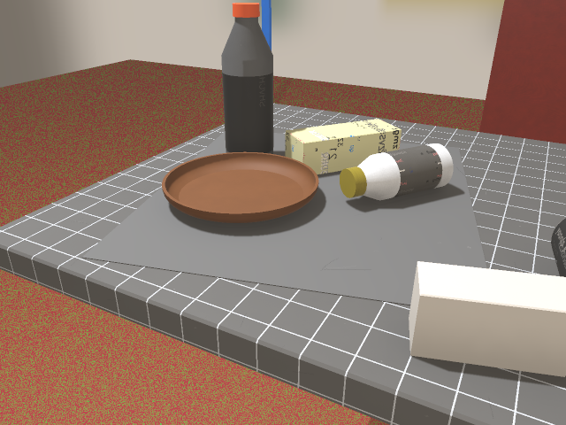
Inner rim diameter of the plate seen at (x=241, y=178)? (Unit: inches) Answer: 6.1
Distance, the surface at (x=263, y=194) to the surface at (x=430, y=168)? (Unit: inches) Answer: 6.8
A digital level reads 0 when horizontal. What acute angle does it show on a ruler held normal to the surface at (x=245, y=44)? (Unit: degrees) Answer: 25
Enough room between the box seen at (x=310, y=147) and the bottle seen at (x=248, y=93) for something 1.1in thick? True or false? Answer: false
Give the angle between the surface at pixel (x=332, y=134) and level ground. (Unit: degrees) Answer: 1
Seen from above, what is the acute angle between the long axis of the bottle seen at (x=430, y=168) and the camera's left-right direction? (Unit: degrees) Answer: 26
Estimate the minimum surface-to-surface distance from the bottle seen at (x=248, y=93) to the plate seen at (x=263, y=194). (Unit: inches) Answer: 0.2
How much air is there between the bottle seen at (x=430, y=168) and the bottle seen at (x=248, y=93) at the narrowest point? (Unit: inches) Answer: 4.9
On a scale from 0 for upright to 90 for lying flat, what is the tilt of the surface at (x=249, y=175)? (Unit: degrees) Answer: 90
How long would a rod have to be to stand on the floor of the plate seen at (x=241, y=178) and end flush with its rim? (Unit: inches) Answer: 0.6
